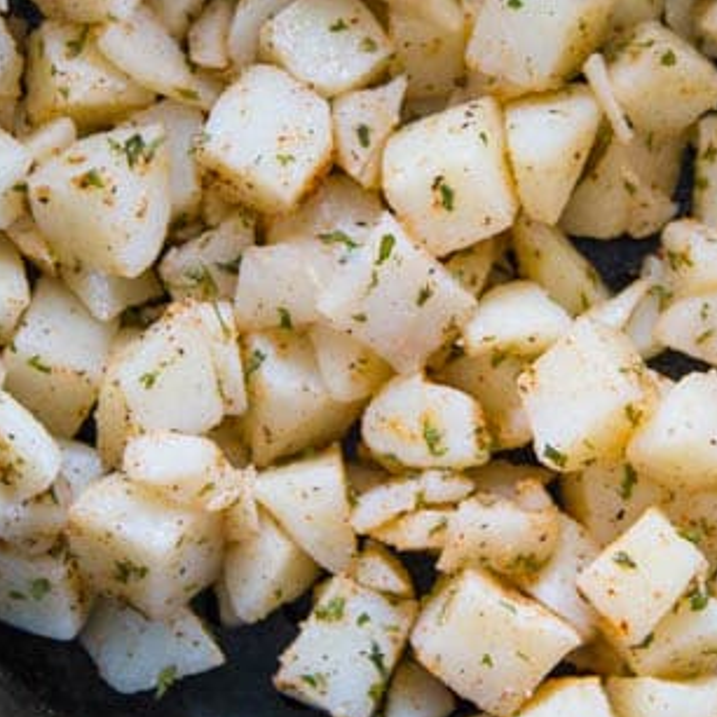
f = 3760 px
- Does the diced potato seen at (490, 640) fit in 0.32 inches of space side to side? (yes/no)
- no
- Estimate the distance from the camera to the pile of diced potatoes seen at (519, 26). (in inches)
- 18.7 inches
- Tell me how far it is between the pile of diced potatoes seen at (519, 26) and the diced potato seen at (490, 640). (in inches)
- 3.0 inches
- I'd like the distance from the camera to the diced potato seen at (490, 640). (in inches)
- 18.4 inches
